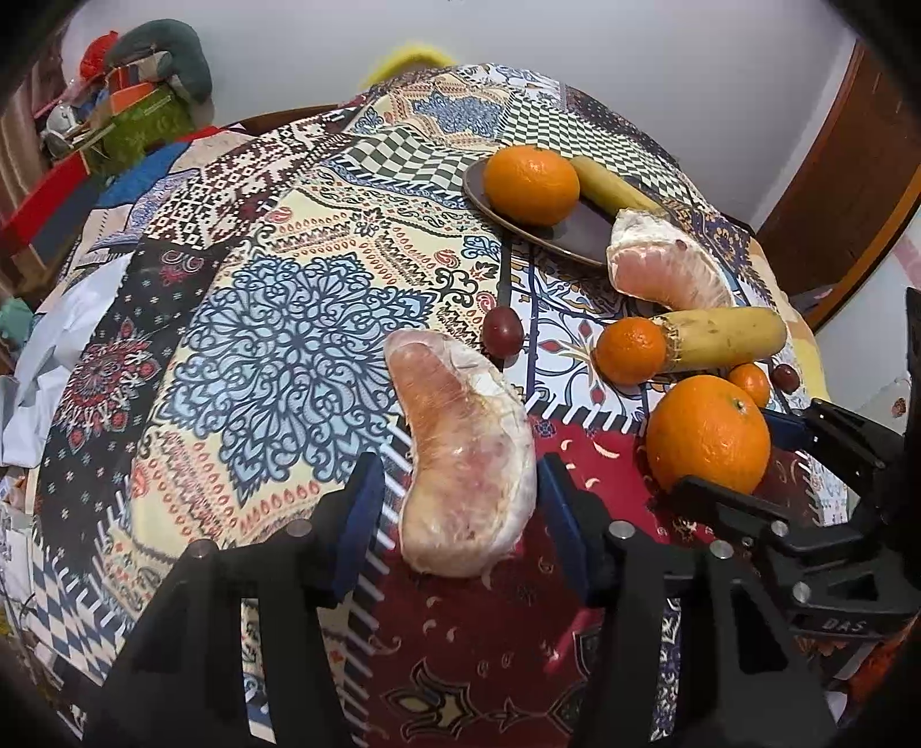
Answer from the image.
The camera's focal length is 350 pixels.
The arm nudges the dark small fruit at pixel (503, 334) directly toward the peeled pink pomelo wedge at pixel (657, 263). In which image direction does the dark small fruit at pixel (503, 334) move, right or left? right
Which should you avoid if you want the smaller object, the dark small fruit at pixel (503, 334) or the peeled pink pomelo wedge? the peeled pink pomelo wedge
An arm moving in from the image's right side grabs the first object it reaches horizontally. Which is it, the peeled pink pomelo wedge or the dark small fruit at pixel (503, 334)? the peeled pink pomelo wedge
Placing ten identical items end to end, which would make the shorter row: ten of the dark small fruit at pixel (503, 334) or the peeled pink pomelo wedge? the dark small fruit
